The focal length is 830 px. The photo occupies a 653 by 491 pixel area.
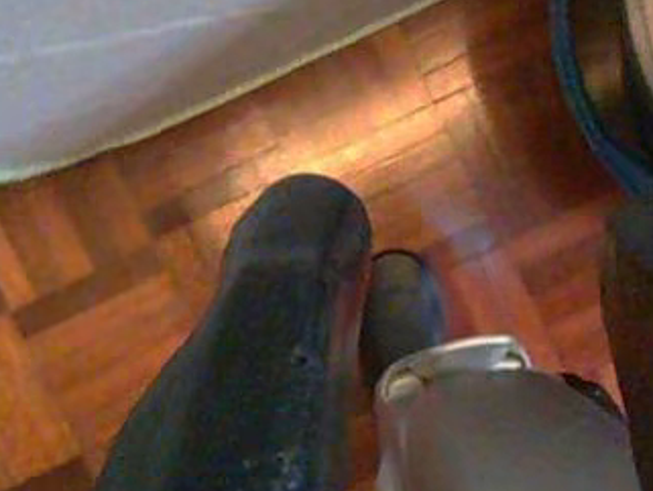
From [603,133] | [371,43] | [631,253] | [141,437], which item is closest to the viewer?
[141,437]

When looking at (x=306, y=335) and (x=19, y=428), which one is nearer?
(x=306, y=335)

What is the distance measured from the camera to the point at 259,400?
0.06 m

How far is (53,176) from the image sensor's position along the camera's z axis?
2.074 ft

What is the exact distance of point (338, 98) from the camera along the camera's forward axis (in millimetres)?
614

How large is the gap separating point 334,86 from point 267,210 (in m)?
0.53

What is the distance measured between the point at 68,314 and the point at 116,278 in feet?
0.15

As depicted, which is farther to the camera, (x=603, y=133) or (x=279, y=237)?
(x=603, y=133)

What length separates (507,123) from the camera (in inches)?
24.41

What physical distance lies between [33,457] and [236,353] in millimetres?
639

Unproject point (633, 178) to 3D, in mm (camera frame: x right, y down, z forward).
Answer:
(161, -35, 414)

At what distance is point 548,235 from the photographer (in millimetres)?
628

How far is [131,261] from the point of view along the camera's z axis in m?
0.64

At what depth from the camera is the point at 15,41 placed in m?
0.29

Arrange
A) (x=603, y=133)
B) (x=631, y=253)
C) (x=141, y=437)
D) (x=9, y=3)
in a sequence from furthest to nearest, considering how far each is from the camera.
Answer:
(x=603, y=133) → (x=9, y=3) → (x=631, y=253) → (x=141, y=437)

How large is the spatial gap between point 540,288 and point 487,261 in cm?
4.7

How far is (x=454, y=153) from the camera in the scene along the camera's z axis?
2.026 feet

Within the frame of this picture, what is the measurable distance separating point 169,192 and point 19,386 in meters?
0.18

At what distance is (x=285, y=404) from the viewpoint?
0.06m

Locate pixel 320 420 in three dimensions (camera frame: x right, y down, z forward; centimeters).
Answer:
(0.0, 1.3, 6.5)

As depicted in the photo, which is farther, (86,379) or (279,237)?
(86,379)

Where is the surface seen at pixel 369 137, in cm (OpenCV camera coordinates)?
(3.3, -8.1, 61.6)

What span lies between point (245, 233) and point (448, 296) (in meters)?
0.55
